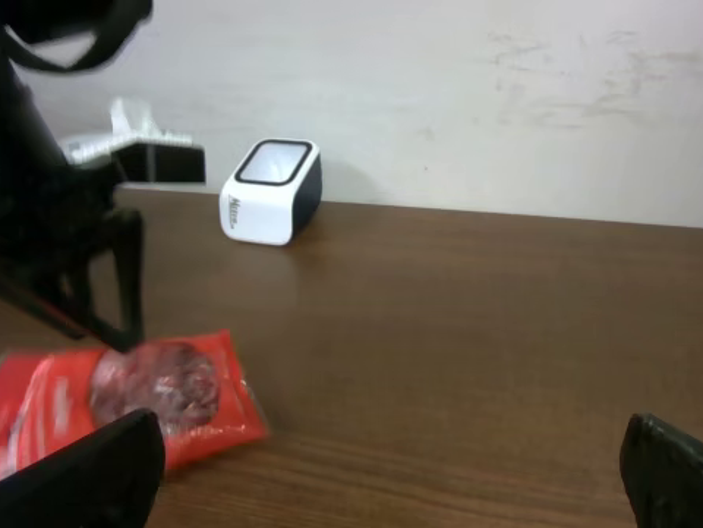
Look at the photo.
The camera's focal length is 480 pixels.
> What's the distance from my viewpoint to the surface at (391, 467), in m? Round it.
0.29 metres.
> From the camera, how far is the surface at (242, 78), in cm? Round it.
61 centimetres.
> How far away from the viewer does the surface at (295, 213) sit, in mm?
541 millimetres.
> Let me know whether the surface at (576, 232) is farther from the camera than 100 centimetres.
Nope.
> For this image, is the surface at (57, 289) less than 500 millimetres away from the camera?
Yep.
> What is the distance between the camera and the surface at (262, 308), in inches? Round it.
18 inches.
